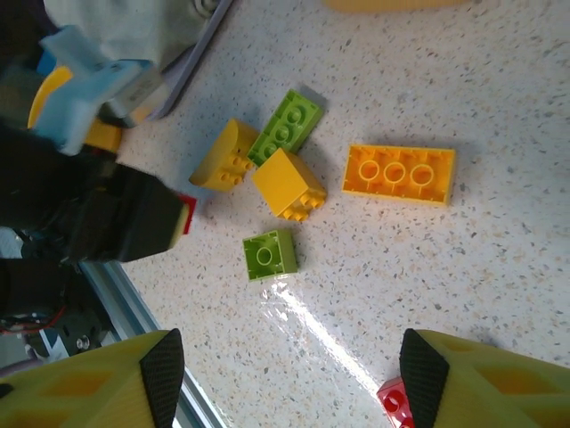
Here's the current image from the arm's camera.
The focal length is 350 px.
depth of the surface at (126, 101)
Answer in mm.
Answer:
207
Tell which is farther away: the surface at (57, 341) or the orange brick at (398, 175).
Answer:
surface at (57, 341)
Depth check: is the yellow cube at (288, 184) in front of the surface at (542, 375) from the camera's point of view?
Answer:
No.
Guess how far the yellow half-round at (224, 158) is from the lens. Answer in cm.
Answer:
26.8
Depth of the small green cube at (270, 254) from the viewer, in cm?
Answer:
25.8
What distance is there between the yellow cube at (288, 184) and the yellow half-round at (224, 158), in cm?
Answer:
6.2
